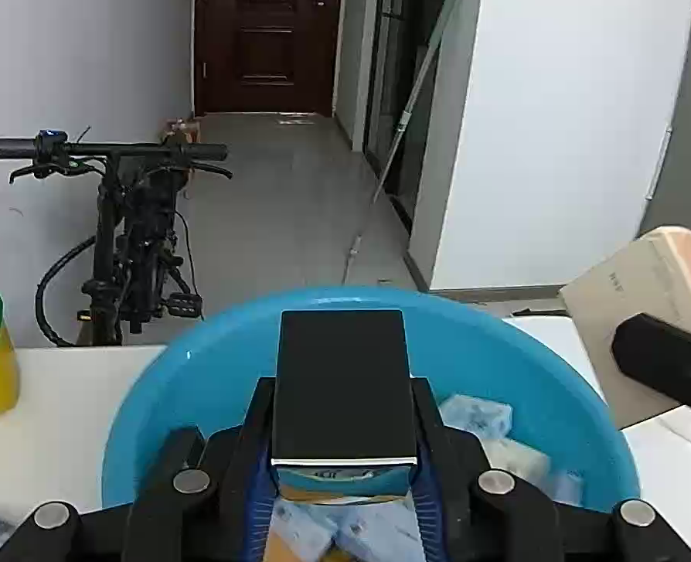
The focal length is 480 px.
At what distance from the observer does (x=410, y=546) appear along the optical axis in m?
0.27

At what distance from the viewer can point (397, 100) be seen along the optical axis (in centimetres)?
257.6

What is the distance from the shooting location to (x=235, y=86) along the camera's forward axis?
371.9 cm

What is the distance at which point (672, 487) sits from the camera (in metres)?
0.35

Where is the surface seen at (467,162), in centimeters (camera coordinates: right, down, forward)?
(41.2, -39.8, 153.5)

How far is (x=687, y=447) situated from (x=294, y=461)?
503mm

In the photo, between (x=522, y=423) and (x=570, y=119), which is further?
(x=570, y=119)

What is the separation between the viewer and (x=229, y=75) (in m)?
3.65

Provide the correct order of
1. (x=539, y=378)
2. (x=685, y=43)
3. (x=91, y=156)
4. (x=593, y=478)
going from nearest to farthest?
(x=593, y=478) < (x=539, y=378) < (x=91, y=156) < (x=685, y=43)

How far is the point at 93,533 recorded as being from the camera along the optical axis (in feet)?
0.22

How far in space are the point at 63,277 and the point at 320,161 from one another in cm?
206.4

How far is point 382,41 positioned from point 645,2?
6.016 ft

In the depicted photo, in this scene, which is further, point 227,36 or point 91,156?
point 227,36

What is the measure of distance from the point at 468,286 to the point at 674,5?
1419 mm

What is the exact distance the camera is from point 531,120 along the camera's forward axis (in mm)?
1470

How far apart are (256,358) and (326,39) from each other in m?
3.84

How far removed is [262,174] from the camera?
283.6 centimetres

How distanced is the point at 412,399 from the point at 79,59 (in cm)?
166.1

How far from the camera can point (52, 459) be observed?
335 mm

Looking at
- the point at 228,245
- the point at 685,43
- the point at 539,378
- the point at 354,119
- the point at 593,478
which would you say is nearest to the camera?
the point at 593,478

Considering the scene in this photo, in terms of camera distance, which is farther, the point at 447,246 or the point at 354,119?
the point at 354,119

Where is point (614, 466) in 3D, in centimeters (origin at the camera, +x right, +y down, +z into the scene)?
(18.4, 12.8, 27.0)

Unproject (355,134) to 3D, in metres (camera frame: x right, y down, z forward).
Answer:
(0.070, -1.043, 3.288)
